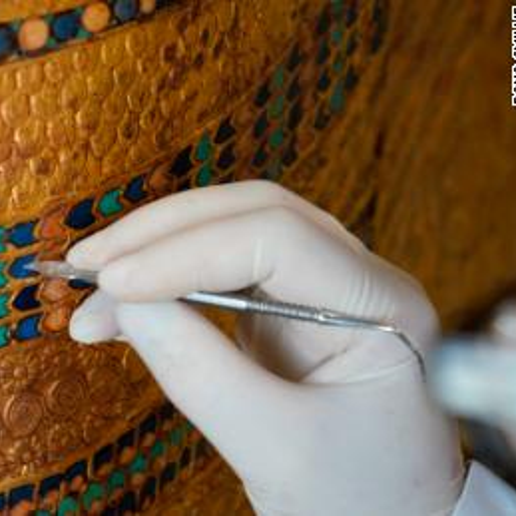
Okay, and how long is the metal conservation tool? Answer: ~155 mm
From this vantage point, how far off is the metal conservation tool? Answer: ~962 mm
